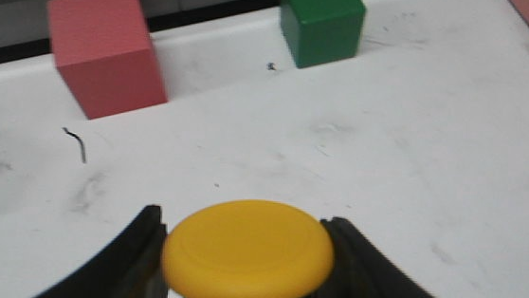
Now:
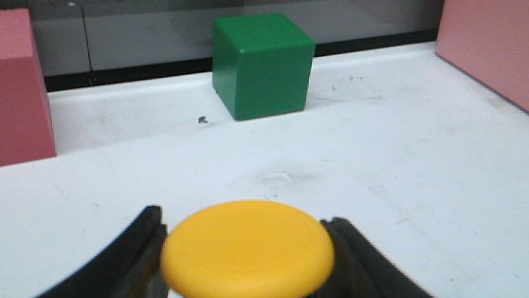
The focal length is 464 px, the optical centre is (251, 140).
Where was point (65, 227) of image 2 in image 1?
[179, 167]
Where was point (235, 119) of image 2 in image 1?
[297, 66]
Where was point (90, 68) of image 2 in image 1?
[179, 10]
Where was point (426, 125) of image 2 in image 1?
[459, 75]
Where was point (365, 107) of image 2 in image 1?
[410, 52]
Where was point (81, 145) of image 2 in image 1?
[180, 93]
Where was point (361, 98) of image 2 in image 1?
[409, 41]
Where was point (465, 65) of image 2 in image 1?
[516, 3]
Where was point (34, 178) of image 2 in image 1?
[152, 124]
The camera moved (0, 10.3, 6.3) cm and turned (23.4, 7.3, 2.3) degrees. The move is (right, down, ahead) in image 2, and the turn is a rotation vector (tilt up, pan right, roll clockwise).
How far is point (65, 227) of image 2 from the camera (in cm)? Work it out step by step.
Same point in image 1: (179, 167)
Lens distortion: small
With the camera's turn undone = (179, 167) rotated by (-23.4, -7.3, -2.3) degrees = (109, 383)
Shift in y = 383 − 227 = 156 px
Pixels from centre = 383 − 140 = 243 px
Depth = (focal length × move down − pixels from centre × move ahead) / shift = (464 × 10.3 − 243 × 6.3) / 156 = (4779.2 − 1530.9) / 156 = 3248.3 / 156 = 20.8 cm
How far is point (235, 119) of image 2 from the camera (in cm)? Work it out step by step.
Same point in image 1: (297, 66)
Lens distortion: small
With the camera's turn undone = (297, 66) rotated by (-23.4, -7.3, -2.3) degrees = (238, 258)
Shift in y = 258 − 119 = 139 px
Pixels from centre = 258 − 140 = 118 px
Depth = (focal length × move down − pixels from centre × move ahead) / shift = (464 × 10.3 − 118 × 6.3) / 139 = (4779.2 − 743.4) / 139 = 4035.8 / 139 = 29.0 cm
